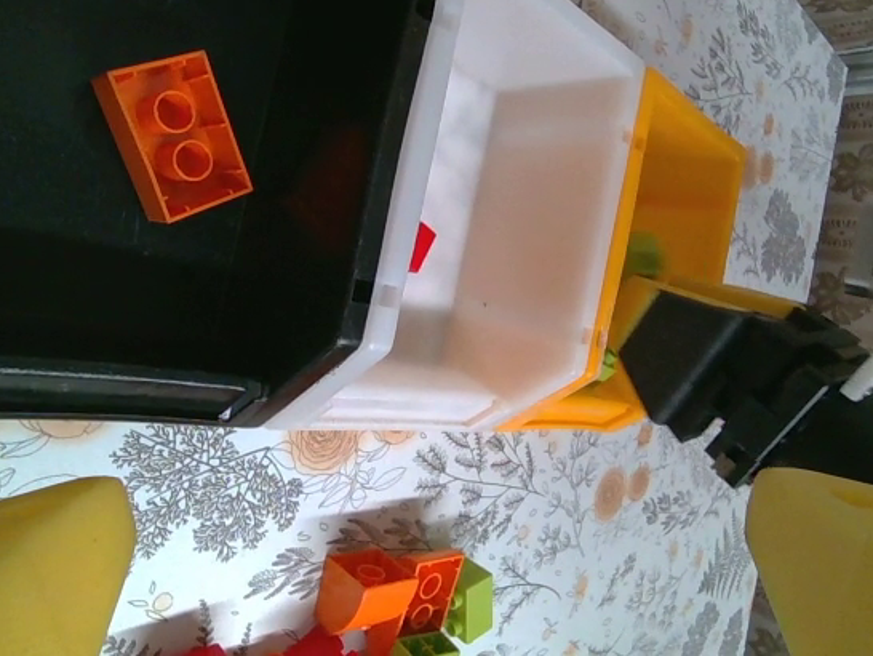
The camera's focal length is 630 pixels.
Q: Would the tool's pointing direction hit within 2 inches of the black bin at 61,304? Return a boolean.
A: false
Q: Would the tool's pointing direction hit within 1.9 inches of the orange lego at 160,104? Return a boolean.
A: false
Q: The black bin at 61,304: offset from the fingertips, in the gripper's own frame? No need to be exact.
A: 5 inches to the left, 1 inch down and 4 inches forward
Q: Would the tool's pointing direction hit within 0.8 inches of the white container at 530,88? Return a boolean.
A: false
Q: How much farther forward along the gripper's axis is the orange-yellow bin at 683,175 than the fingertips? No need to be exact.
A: 11 inches
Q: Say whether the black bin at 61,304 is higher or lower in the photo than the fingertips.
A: higher
